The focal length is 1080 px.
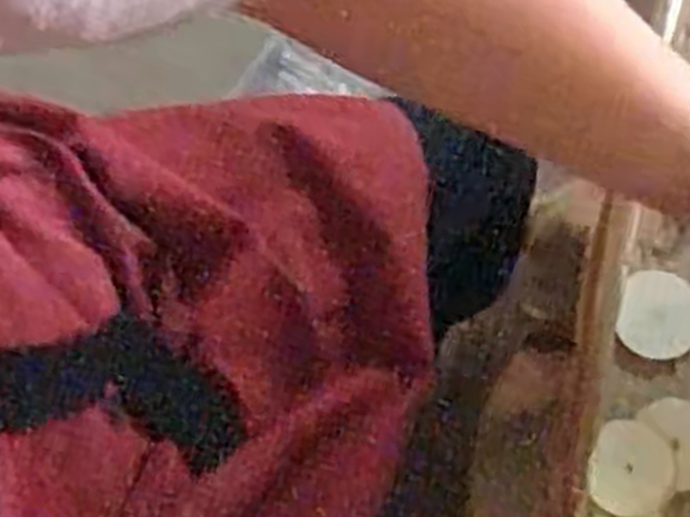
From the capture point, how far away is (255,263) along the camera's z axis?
0.574 metres

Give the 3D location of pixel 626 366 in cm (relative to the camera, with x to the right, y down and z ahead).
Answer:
(13.2, 5.1, 50.6)

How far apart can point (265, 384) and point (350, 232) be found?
0.317ft

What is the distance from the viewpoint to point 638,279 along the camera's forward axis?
52.2 cm

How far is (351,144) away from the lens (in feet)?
2.054

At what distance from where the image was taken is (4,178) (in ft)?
1.915

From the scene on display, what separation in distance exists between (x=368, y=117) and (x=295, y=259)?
119 mm

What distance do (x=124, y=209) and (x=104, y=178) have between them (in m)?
0.021

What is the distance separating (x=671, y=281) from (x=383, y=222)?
0.159 meters

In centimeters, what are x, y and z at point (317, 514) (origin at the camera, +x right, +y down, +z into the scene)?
(-1.3, 12.3, 51.9)

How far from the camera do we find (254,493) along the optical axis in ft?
1.707

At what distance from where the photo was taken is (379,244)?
59.1 centimetres

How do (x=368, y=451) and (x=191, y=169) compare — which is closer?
(x=368, y=451)

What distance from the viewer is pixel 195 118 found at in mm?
638

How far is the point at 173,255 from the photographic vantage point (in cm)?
57.0

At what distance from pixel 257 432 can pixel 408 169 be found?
0.178 m

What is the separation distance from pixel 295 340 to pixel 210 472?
0.085 m

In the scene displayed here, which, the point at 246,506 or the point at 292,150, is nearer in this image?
the point at 246,506

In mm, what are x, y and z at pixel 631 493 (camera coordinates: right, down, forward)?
(130, 106, 486)

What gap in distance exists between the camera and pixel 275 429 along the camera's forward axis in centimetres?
53.5
